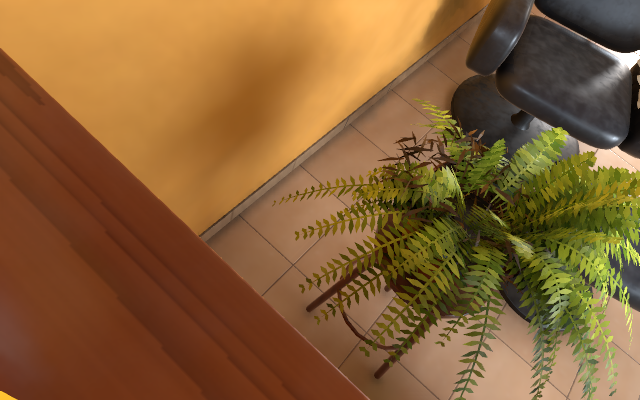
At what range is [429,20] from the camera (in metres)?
1.89

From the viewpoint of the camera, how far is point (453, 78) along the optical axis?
2329 mm

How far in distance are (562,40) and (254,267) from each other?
1.55 meters

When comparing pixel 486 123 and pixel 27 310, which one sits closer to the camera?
pixel 27 310

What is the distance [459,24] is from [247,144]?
1635mm

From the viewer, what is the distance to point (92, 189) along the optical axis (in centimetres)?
22.0

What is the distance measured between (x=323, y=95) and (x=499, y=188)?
73.1 centimetres

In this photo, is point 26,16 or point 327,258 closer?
point 26,16

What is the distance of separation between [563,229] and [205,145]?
2.493 ft

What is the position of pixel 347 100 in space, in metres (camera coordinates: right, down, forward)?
(0.103, -0.373, 1.756)

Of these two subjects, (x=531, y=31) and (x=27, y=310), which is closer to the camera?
(x=27, y=310)

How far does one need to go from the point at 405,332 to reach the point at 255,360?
0.67m

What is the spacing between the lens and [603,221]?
0.80 meters

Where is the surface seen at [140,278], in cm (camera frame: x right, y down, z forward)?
(-7.8, 3.4, 20.4)

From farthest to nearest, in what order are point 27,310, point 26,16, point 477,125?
point 477,125 → point 26,16 → point 27,310

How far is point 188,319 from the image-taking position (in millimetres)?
201

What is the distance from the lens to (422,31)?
75.67 inches

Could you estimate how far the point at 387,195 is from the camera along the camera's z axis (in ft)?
2.85

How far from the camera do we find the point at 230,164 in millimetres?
1287

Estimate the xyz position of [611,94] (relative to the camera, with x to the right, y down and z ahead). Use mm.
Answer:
(1137, -412, 1826)

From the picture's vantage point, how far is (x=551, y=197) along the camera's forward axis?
0.86 m

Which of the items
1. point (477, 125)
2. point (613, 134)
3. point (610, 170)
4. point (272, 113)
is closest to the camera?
point (610, 170)

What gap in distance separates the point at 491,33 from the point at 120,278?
1788 mm
